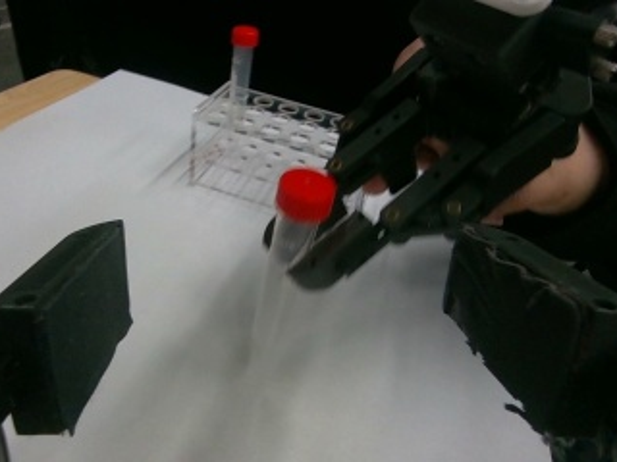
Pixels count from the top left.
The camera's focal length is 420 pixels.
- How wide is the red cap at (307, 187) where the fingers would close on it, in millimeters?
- I'd estimate 20 mm.
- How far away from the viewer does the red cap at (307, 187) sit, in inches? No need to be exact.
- The depth is 6 in.
